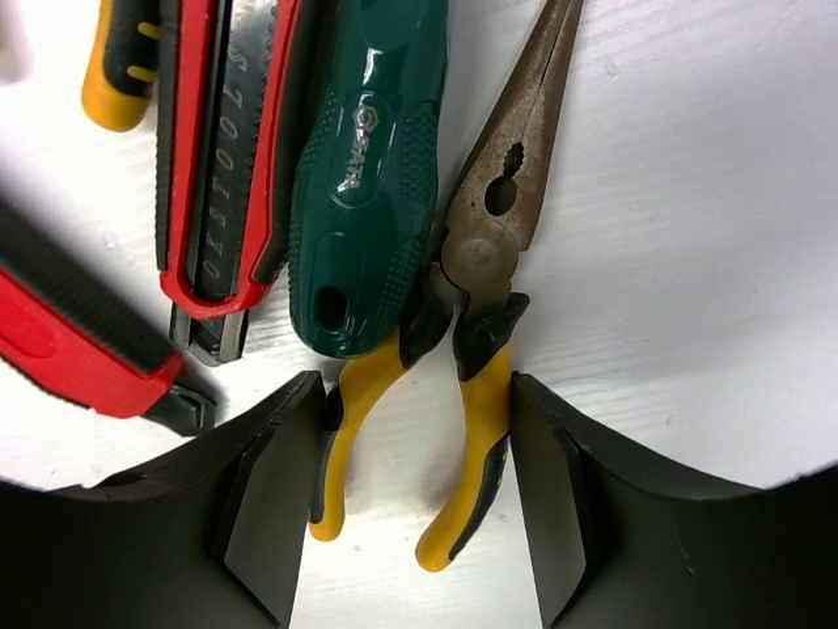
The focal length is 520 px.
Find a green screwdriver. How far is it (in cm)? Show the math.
Position in the image: (364, 184)
Edges: (296, 171), (436, 182)
Size in the image = sqrt((436 - 296)^2 + (182 - 171)^2) = 140 px
True size ≈ 2.8 cm
Distance = focal length * true size / size in the image = 520 * 2.8 / 140 = 10.4 cm
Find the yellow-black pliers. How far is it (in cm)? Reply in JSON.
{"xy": [499, 197], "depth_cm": 11.5}
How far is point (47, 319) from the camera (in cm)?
13.0
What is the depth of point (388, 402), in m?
0.15
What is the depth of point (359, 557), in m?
0.19
